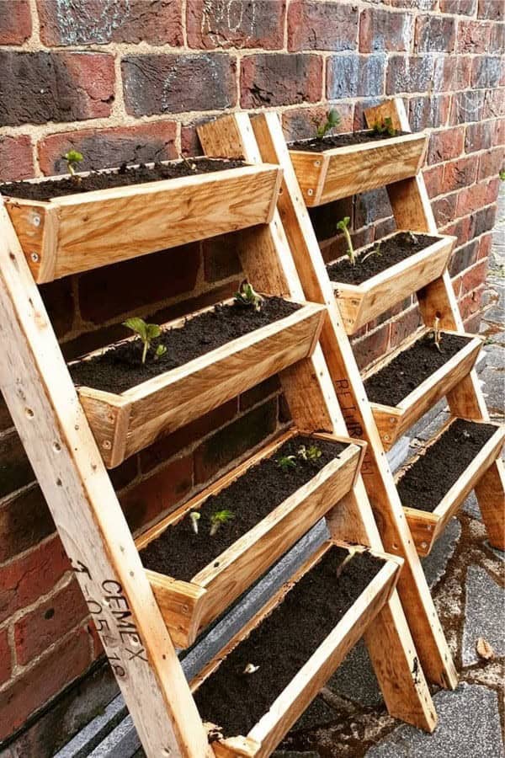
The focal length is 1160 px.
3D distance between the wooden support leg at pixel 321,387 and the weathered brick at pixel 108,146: 0.4 metres
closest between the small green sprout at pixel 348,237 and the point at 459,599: The small green sprout at pixel 348,237
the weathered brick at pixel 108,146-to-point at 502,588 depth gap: 0.6 metres
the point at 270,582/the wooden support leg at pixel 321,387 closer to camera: The wooden support leg at pixel 321,387
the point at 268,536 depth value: 1.4 metres
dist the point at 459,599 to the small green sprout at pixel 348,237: 0.7 metres
